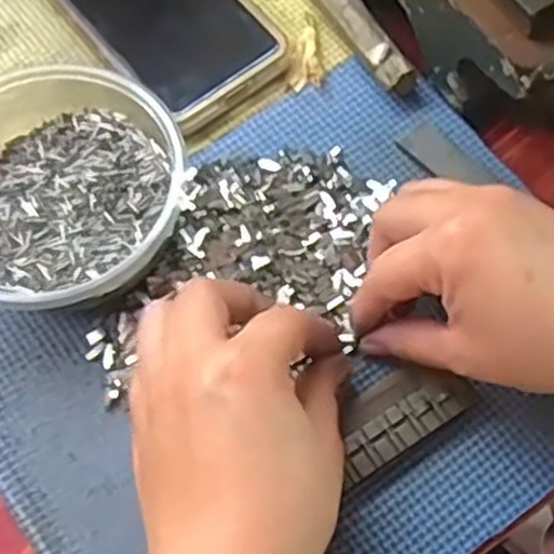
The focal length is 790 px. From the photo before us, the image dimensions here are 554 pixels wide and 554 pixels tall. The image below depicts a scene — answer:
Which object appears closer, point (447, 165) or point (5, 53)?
point (447, 165)

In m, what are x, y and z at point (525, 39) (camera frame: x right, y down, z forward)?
(0.105, -0.098, 0.338)

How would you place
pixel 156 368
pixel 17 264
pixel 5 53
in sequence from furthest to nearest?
pixel 5 53 > pixel 17 264 > pixel 156 368

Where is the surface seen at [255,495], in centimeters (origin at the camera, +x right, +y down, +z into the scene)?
(-0.7, 7.1, 25.3)

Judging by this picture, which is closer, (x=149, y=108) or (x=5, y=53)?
(x=149, y=108)

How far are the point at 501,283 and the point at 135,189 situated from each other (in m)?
0.176

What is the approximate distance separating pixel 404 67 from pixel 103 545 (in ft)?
0.853

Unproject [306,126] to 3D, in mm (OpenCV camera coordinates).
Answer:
(16, -73, 410)

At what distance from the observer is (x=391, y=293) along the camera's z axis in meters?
0.309

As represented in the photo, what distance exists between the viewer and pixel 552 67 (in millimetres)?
332

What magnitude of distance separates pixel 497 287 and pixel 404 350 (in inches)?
2.43

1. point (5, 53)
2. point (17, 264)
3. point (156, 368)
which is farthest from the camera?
point (5, 53)

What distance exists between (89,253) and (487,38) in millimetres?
194

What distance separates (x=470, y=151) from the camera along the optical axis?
39.5 cm

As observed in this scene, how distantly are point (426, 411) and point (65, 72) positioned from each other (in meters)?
0.219

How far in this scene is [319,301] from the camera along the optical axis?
14.09 inches

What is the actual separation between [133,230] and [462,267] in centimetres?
15.3

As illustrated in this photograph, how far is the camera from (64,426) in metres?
0.357

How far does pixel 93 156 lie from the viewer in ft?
1.262

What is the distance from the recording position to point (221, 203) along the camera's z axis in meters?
0.384

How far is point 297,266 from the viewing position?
36.3cm

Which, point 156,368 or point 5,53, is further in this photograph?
point 5,53

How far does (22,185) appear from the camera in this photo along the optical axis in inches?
15.11
